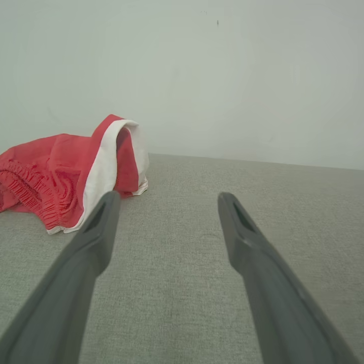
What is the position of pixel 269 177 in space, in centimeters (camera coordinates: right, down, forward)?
(14.1, -0.7, 41.8)

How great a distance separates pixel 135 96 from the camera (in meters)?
0.60

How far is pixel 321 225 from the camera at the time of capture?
1.029 ft

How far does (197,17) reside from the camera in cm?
52.6

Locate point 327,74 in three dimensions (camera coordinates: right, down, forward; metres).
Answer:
(0.337, -0.249, 0.589)

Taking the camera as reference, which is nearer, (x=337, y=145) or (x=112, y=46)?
(x=112, y=46)

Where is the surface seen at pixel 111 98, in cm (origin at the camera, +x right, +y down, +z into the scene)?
(-17.9, -21.1, 60.2)

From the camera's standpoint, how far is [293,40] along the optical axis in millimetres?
553

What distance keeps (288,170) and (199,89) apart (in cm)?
28.5

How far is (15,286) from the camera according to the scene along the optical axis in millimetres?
211

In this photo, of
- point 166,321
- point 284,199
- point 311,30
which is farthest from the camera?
point 311,30

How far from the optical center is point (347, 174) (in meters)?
0.47

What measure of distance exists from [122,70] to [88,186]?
16.37 inches

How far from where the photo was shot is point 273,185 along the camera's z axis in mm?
395

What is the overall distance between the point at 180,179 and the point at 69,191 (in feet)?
0.57

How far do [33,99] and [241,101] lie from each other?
53.1 cm

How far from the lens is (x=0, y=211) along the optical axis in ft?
0.94

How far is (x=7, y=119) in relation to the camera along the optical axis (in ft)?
2.05

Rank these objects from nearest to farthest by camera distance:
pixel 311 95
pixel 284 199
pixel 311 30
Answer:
pixel 284 199 → pixel 311 30 → pixel 311 95

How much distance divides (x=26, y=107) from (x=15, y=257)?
52.3 cm

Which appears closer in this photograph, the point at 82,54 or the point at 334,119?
the point at 82,54

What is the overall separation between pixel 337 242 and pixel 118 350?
0.25 m

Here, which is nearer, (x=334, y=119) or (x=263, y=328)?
(x=263, y=328)
